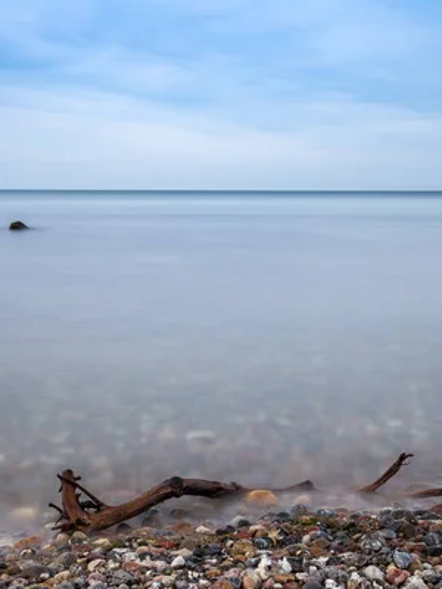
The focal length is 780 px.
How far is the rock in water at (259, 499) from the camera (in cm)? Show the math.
Edge pixels: (244, 497), (278, 499)
Actual size ≈ 21.6 cm
Size in the image = √((278 - 244)² + (499 - 497)²) = 34 px
Distance from the camera = focal length × actual size / size in the image = 780 × 21.6 / 34 = 495.5 cm
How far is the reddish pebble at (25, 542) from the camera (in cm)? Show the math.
Edge pixels: (12, 546), (42, 539)
Actual size ≈ 16.9 cm
Size in the image = √((42 - 12)² + (546 - 539)²) = 31 px
Distance from the camera = focal length × actual size / size in the image = 780 × 16.9 / 31 = 425.2 cm
